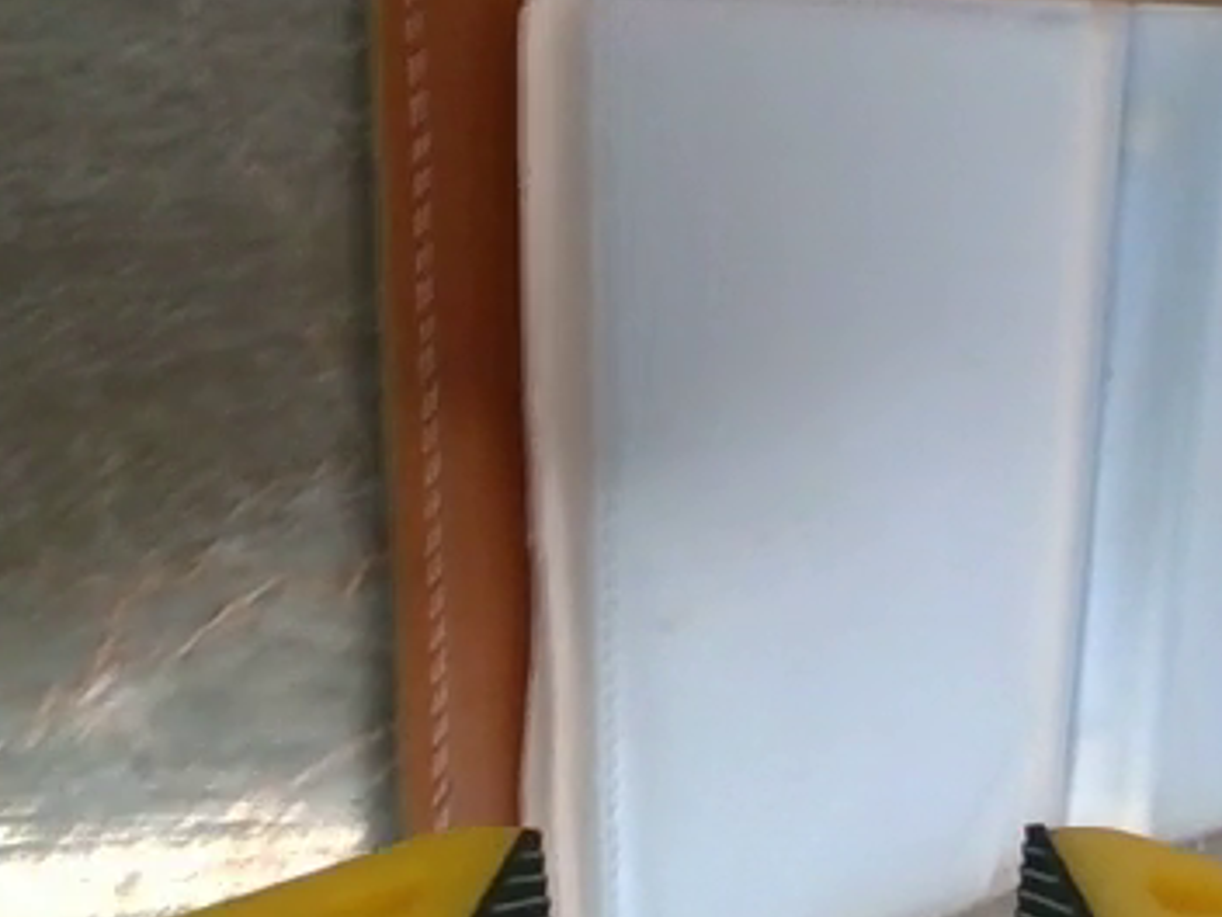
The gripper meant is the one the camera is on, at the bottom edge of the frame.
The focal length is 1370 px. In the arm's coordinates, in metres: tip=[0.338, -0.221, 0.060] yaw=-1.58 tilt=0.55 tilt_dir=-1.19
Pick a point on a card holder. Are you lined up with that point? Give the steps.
Card holder: pixel (991, 456)
Spot straight below the gripper: (593, 692)
Offset right in the picture ~ 0.044 m
Offset up in the picture ~ 0.015 m
Picture right, in the arm's axes = (cos(yaw), sin(yaw)) = (cos(-1.58), sin(-1.58)) = (-0.009, -1.000)
Picture up, in the arm's axes = (-sin(yaw), cos(yaw)) = (1.000, -0.009)
Move = offset right * picture right + offset up * picture up = 0.044 * (-0.009, -1.000) + 0.015 * (1.000, -0.009) = (0.015, -0.044) m
Target = tip + move = (0.338, -0.221) + (0.015, -0.044) = (0.353, -0.265) m
Distance to move = sqrt(0.015**2 + (-0.044)**2) = 0.046 m
Lined up (within 0.02 m)? 0.046 >= 0.02, so no
